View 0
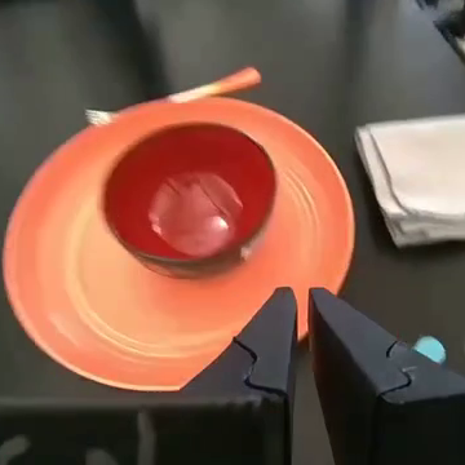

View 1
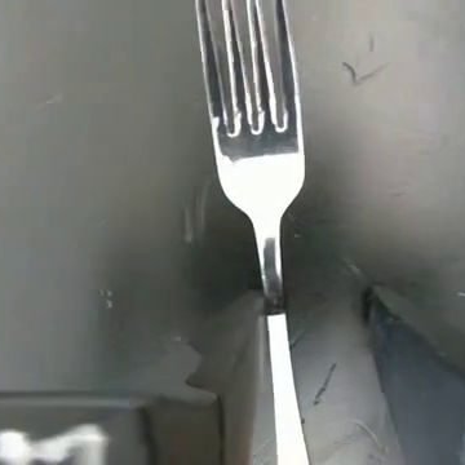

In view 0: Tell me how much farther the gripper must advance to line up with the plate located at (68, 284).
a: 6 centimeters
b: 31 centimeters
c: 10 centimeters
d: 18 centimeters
d: 18 centimeters
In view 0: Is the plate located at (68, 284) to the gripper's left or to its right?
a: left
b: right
a: left
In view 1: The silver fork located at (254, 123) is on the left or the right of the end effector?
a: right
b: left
b: left
